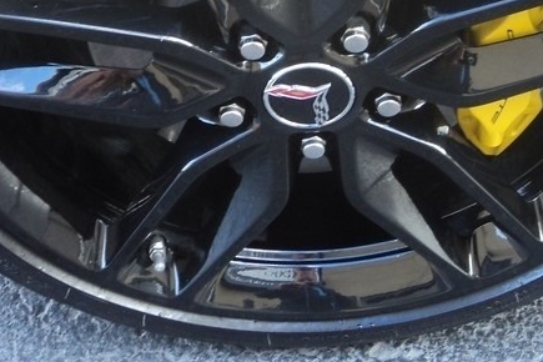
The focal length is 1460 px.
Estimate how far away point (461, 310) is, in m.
1.16
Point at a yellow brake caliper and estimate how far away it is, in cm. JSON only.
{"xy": [514, 25], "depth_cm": 108.9}
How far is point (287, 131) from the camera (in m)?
1.06
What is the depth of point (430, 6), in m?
1.01
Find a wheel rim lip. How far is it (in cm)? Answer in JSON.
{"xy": [355, 315], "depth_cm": 116.7}
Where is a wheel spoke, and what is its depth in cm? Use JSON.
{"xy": [534, 63], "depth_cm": 104.3}
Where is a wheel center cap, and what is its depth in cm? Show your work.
Location: (308, 95)
Edge pixels: (262, 97), (353, 92)
Size in pixels = sqrt((353 - 262)^2 + (97 - 92)^2) = 91 px
Physical size: about 6.6 cm
Depth = focal length * physical size / size in pixels = 1460 * 6.6 / 91 = 105.9 cm
